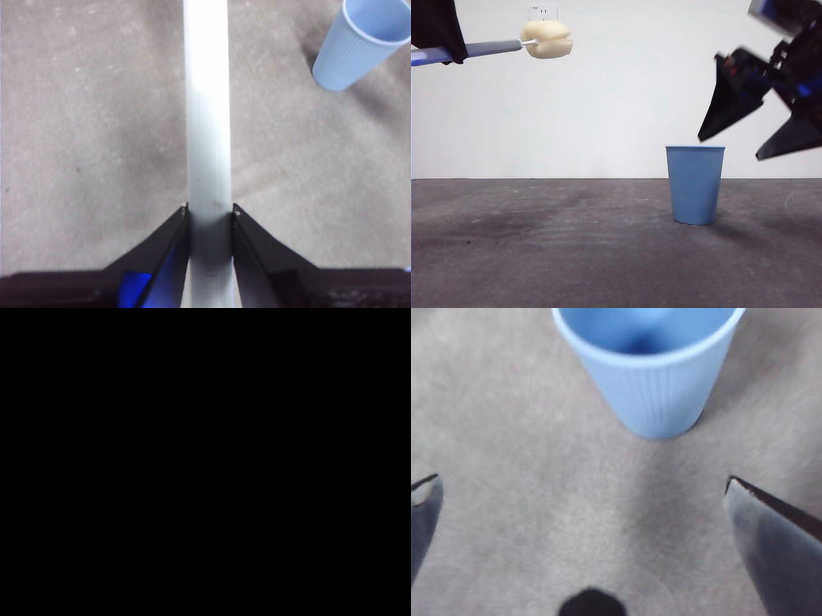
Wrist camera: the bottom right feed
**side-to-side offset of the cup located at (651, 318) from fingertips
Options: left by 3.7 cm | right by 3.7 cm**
right by 3.7 cm

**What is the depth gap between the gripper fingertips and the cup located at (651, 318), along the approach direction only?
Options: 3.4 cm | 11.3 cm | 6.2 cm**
11.3 cm

